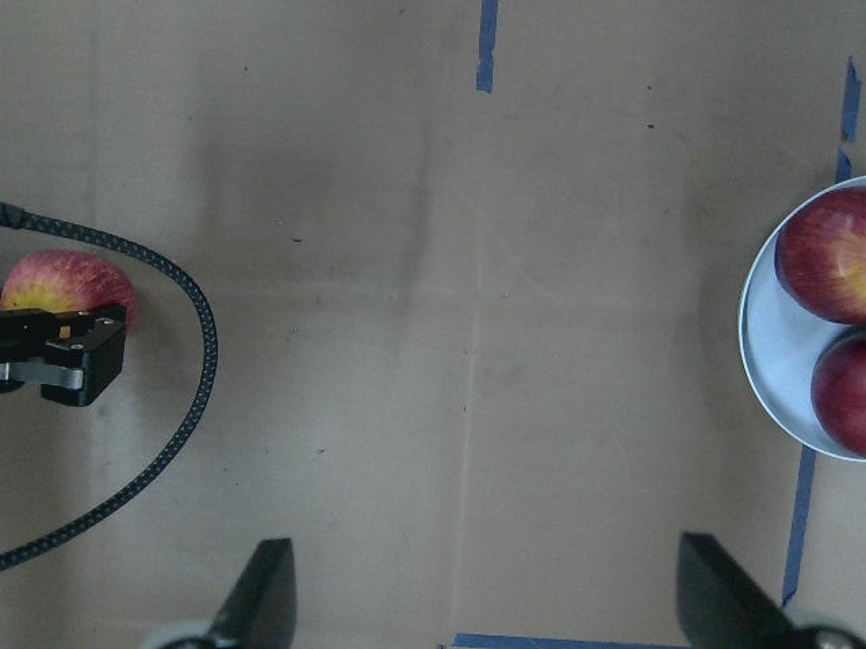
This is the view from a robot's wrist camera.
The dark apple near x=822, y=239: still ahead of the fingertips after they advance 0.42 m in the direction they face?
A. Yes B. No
B. No
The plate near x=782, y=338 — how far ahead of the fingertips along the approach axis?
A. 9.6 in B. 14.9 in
A. 9.6 in
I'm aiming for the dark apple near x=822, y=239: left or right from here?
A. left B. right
B. right
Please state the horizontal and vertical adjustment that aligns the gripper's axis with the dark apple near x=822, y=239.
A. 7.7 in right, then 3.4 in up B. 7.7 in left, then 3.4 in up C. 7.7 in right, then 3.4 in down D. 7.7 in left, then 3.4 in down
A. 7.7 in right, then 3.4 in up
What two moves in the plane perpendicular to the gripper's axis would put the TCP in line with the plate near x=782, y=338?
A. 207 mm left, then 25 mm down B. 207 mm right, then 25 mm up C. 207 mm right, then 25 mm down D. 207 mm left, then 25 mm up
B. 207 mm right, then 25 mm up
